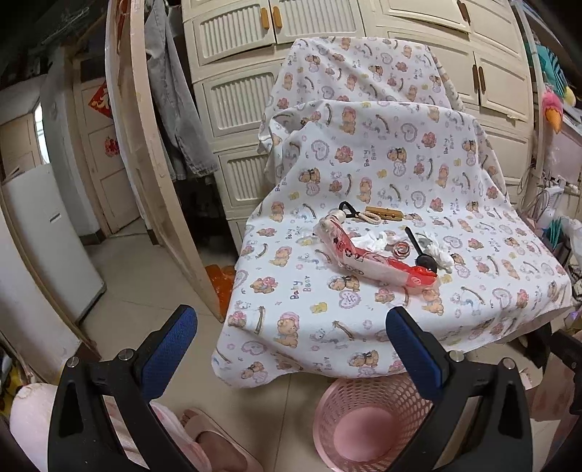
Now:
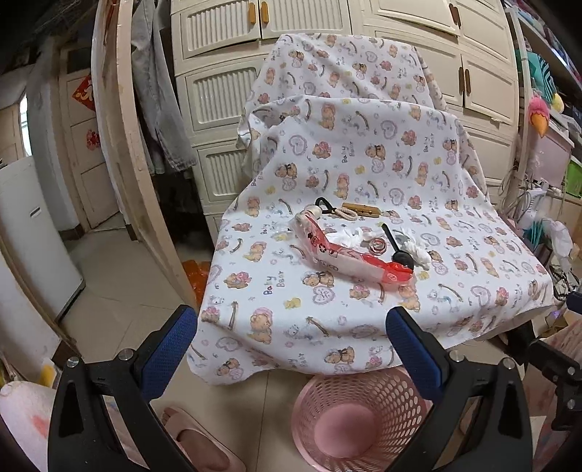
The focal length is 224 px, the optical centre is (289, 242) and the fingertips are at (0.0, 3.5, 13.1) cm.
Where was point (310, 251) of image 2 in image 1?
[336, 256]
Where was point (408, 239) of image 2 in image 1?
[431, 242]
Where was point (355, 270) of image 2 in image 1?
[380, 274]
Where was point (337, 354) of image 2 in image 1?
[362, 358]
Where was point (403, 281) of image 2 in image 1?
[427, 284]
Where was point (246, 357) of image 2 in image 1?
[270, 361]
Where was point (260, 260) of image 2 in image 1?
[286, 265]
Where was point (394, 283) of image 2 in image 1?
[418, 286]
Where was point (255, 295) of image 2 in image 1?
[282, 299]
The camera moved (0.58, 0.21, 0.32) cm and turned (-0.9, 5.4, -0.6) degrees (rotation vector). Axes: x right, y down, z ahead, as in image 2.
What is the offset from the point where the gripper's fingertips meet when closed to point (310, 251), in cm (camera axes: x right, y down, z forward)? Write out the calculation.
In image 1: (336, 256)
Lens distortion: small
Without the rotation = (336, 256) rotated by (0.9, -5.4, 0.6) degrees = (314, 253)
Disparity in x = 314 - 310 = 4 px, too small to triangulate
Depth ≈ 26.7 cm
Right of the camera = (x - centre x) * depth / focal length = (310 - 289) * 26.7 / 224 = 2.5 cm
Down from the camera = (y - centre y) * depth / focal length = (251 - 242) * 26.7 / 224 = 1.1 cm
From the fingertips = (right, down, depth) - fingertips = (2.5, 1.1, 26.7) - (0.0, 3.5, 13.1) = (2.5, -2.4, 13.6) cm
Between the fingers? no
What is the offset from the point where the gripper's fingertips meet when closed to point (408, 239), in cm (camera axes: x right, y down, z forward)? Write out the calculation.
In image 1: (431, 242)
Lens distortion: too large to triangulate
Depth ≈ 28.5 cm
Right of the camera ≈ 16.8 cm
Down from the camera ≈ -0.3 cm
From the fingertips = (right, down, depth) - fingertips = (16.8, -0.3, 28.5) - (0.0, 3.5, 13.1) = (16.8, -3.8, 15.4) cm
Between the fingers? no
